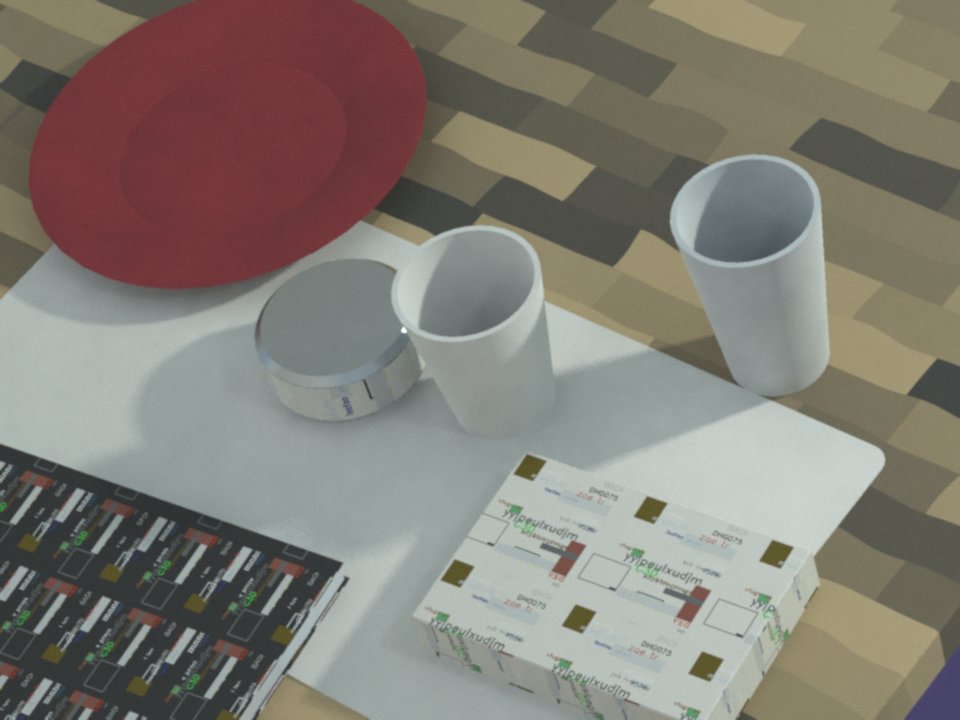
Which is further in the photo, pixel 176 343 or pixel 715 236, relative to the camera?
pixel 176 343

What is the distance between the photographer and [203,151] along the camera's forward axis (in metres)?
1.775

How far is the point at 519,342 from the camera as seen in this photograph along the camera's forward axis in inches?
60.85

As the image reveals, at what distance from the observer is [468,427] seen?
1.604 metres

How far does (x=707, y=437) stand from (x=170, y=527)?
266 millimetres

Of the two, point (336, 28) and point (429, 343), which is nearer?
point (429, 343)

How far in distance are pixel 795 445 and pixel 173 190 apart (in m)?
0.397

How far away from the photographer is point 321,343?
162.2 centimetres

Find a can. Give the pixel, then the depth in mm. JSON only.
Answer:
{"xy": [337, 342], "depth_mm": 1620}

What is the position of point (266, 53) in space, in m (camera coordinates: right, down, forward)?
(-0.119, -0.170, 1.811)

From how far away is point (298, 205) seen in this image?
5.683 ft

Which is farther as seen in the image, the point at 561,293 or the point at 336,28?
the point at 336,28

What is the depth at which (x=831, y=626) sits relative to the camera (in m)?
1.490

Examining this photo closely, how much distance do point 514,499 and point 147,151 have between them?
0.363 meters

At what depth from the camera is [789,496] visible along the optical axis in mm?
1541

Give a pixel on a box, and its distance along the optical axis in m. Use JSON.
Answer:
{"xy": [615, 598], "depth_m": 1.490}

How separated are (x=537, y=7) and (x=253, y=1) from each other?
162 millimetres

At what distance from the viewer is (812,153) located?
1.682 metres

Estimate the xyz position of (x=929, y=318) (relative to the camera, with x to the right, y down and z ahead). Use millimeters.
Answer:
(220, -20, 1594)
